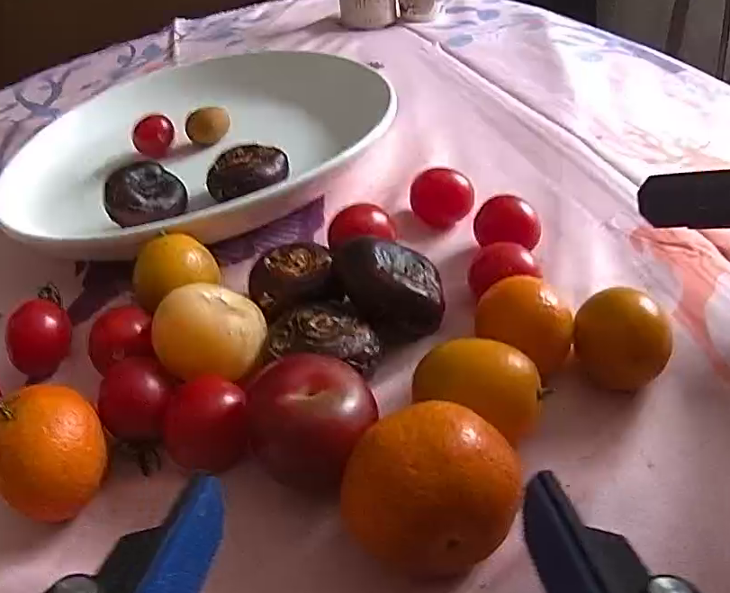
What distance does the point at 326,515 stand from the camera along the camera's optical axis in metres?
0.16

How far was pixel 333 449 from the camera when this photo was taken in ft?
0.47

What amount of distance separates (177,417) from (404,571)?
83mm

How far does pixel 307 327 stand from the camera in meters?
0.19

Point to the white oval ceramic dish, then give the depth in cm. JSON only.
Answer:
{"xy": [326, 106], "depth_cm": 36.8}

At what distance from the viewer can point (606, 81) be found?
16.63 inches

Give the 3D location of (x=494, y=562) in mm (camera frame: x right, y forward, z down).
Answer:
(35, 135, 72)

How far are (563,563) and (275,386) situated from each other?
0.318 ft

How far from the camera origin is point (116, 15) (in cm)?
108.6

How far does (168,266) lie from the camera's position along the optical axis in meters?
0.21

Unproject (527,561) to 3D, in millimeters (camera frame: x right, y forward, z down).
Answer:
(44, 134, 72)

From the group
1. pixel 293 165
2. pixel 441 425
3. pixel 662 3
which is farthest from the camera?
pixel 662 3

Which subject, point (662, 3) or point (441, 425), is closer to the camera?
point (441, 425)

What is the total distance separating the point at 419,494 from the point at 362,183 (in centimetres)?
22.0

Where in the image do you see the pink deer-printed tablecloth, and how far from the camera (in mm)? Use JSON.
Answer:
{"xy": [560, 129], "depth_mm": 353}

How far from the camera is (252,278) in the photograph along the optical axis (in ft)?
0.74

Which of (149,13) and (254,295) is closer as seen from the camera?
(254,295)

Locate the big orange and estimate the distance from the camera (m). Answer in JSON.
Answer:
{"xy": [431, 488], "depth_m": 0.120}

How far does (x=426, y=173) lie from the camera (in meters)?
0.27

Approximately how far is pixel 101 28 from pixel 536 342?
1.30 metres
